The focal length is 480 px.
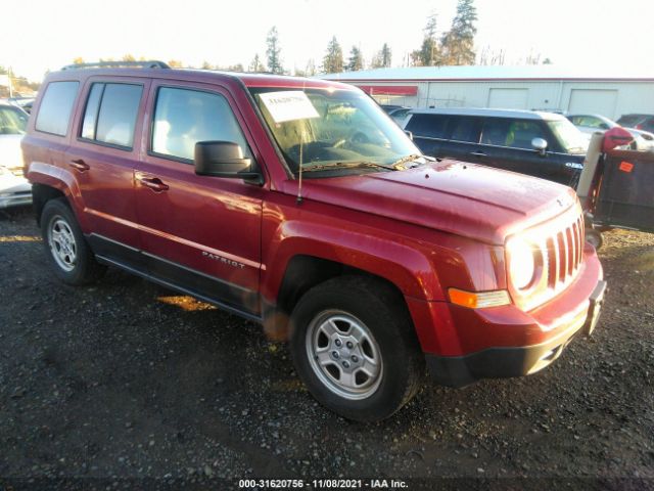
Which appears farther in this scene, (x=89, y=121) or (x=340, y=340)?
(x=89, y=121)

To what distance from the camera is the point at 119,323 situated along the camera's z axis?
4.09 metres

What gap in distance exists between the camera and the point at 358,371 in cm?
289

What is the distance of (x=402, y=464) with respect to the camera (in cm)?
261

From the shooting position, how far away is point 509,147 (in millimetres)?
8391

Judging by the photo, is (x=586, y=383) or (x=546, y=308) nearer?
(x=546, y=308)

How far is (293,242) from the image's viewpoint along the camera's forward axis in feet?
9.41

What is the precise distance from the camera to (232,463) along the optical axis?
8.49 feet

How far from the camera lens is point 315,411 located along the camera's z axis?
3.04 metres

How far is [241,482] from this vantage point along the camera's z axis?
247 centimetres

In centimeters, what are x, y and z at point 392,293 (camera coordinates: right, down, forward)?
(37, 26, 268)

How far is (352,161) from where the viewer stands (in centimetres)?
331

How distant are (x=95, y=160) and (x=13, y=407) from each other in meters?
2.02

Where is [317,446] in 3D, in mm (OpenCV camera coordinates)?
(-55, 1139, 2738)

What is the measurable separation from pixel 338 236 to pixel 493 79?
33225 millimetres

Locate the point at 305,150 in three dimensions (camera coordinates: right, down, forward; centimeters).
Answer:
(-15, -62, 319)

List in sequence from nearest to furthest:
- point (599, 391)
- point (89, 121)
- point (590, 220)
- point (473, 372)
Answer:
1. point (473, 372)
2. point (599, 391)
3. point (89, 121)
4. point (590, 220)

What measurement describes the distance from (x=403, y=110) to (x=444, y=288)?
1653 cm

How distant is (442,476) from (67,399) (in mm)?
2338

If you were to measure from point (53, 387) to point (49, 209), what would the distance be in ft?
7.34

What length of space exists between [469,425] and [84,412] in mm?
2361

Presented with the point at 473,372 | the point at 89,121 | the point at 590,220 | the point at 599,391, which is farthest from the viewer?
the point at 590,220

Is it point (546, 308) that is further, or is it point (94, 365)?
point (94, 365)
